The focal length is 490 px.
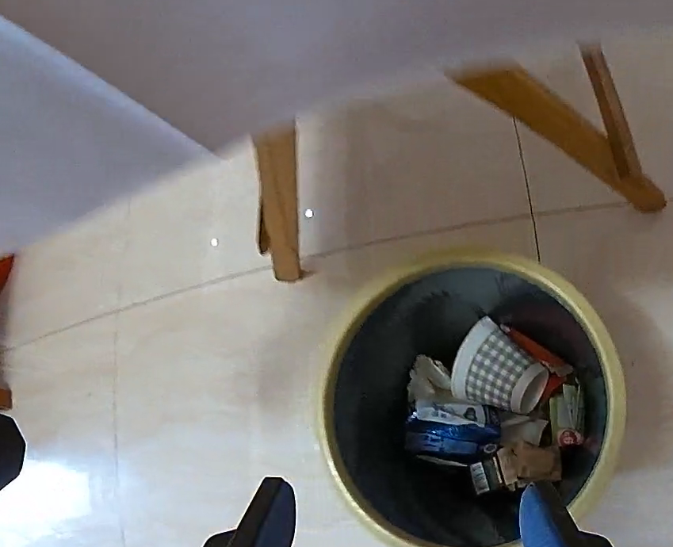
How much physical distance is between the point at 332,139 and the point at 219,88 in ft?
2.199

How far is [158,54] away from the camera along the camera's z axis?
0.355 feet

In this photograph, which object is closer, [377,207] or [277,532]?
[277,532]

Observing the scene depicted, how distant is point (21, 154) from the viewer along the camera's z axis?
0.136m

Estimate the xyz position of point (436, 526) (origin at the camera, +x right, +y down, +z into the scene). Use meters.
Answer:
(0.085, 0.222, 0.380)

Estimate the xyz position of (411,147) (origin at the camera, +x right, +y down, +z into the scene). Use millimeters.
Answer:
(105, -189, 701)

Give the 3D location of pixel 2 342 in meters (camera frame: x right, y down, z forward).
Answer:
(-0.978, 0.139, 1.160)

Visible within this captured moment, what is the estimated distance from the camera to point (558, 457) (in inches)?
16.91

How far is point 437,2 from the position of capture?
0.096m

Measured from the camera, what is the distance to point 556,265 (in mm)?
557

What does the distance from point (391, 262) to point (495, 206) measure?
0.160 meters

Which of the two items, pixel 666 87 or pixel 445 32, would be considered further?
pixel 666 87

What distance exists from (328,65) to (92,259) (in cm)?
104.2

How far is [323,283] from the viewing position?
70.0 centimetres

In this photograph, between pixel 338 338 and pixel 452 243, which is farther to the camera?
pixel 452 243

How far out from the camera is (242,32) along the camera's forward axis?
10.5cm

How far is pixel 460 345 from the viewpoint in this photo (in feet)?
1.741

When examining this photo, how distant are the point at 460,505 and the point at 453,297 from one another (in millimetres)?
218

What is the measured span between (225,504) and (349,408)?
0.397m

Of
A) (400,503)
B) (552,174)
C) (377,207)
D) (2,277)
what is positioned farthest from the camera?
(2,277)

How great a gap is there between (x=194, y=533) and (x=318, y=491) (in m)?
0.257

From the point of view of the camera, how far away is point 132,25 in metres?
0.097

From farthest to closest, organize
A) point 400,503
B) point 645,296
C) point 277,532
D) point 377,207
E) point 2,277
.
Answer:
1. point 2,277
2. point 377,207
3. point 645,296
4. point 400,503
5. point 277,532
